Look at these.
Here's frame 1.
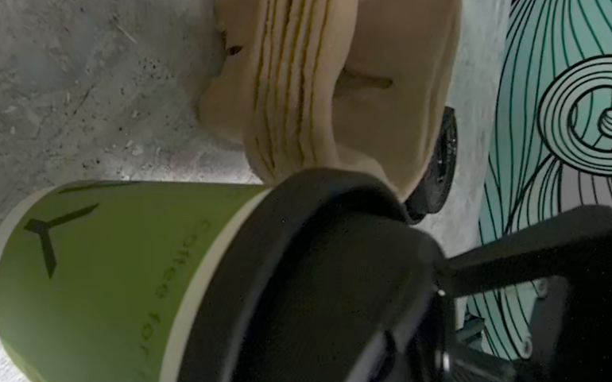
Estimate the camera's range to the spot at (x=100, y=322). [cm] 10.9 cm
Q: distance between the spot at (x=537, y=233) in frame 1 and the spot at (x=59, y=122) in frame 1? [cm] 14.9 cm
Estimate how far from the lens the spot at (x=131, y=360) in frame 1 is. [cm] 10.1 cm
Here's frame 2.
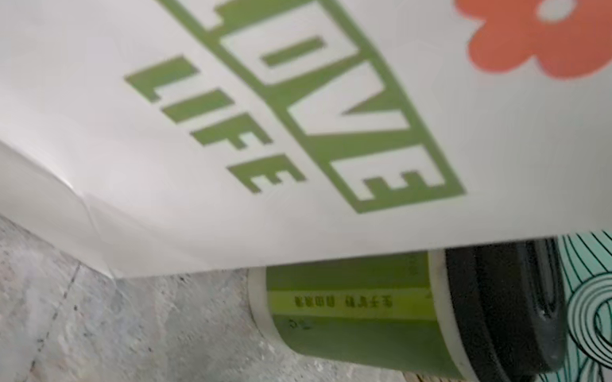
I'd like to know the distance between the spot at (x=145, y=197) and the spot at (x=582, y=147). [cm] 9.2 cm
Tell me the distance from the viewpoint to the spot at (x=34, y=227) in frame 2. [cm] 16.9 cm
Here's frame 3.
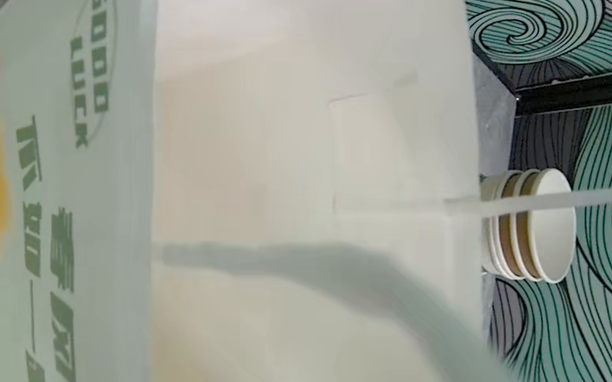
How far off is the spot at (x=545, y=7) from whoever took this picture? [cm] 80.9 cm
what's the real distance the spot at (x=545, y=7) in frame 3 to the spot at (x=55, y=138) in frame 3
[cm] 80.1 cm
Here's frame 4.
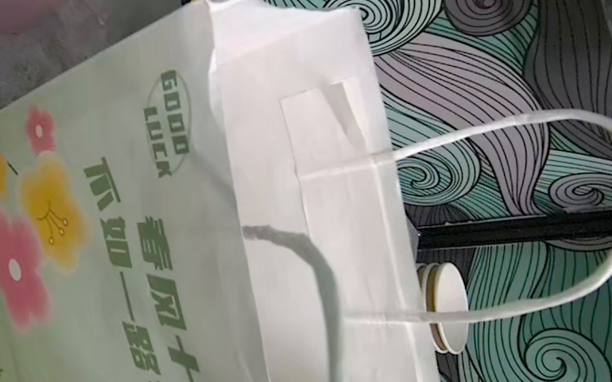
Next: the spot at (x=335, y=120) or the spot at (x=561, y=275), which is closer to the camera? The spot at (x=335, y=120)
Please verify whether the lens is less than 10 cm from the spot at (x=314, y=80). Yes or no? No
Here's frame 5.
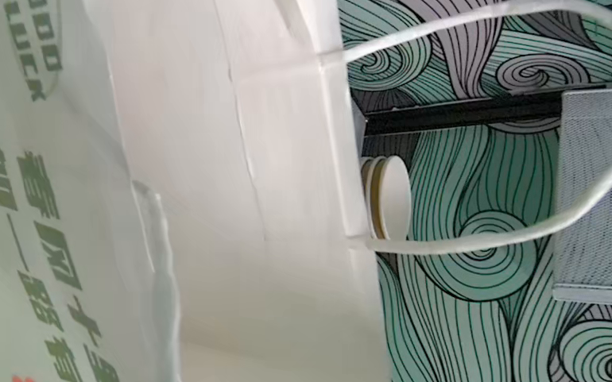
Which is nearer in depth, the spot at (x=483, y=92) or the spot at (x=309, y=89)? The spot at (x=309, y=89)
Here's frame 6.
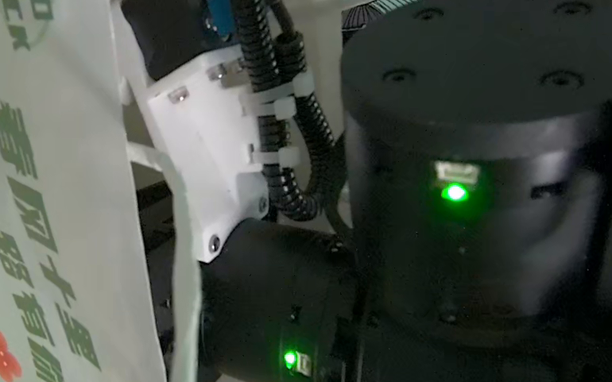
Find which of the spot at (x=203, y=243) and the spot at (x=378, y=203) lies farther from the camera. The spot at (x=203, y=243)
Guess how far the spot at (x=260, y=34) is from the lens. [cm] 16.8 cm
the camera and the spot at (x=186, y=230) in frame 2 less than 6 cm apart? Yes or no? No
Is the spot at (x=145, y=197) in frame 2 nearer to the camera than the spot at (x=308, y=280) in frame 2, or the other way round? The spot at (x=145, y=197) in frame 2
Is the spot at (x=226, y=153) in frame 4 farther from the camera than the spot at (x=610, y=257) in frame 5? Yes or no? No
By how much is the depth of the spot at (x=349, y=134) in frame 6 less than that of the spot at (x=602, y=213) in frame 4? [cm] 89.1 cm
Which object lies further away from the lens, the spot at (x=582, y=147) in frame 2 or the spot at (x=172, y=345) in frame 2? The spot at (x=172, y=345) in frame 2
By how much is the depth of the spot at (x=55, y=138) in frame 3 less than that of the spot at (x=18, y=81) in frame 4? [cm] 26.3 cm
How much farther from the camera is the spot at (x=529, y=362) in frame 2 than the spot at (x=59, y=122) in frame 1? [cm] 5.4 cm
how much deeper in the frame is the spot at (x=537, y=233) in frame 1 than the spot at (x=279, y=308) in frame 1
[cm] 7.3 cm
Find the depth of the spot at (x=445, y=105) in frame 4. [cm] 88.6 cm
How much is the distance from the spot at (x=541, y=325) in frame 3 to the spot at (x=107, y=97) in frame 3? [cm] 87.9 cm
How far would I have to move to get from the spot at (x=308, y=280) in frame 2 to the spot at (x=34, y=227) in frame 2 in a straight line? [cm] 13.1 cm
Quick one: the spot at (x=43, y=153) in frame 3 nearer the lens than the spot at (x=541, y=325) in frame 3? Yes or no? Yes
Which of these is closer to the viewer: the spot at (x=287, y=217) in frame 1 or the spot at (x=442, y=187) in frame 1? The spot at (x=287, y=217) in frame 1
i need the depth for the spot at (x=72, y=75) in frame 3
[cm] 11.1 cm
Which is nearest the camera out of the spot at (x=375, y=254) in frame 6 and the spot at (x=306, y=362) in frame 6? The spot at (x=375, y=254) in frame 6
